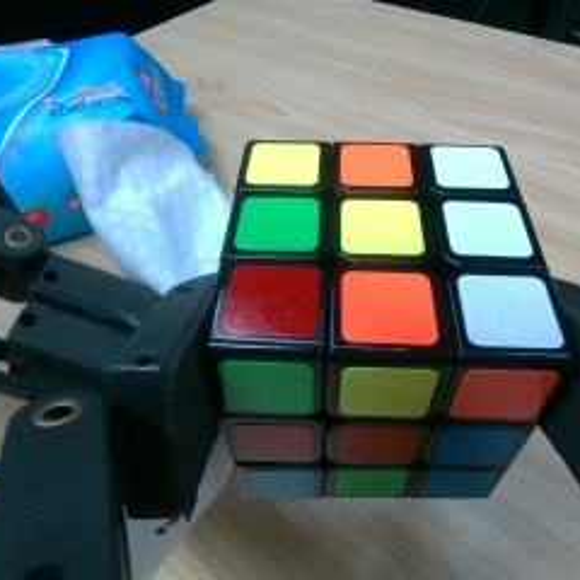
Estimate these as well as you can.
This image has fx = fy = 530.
A gripper closing on the scrambled colour cube needs an opening of about 0.048 metres.
By my estimate, the scrambled colour cube is 0.070 metres from the camera.
